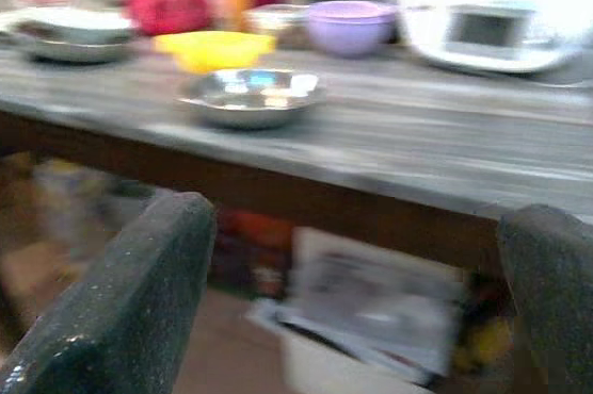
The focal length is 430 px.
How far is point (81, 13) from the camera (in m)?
0.740
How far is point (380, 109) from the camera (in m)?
0.511
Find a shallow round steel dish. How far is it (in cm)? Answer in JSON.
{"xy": [231, 98], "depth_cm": 51.3}
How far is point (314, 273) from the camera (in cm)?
93.9
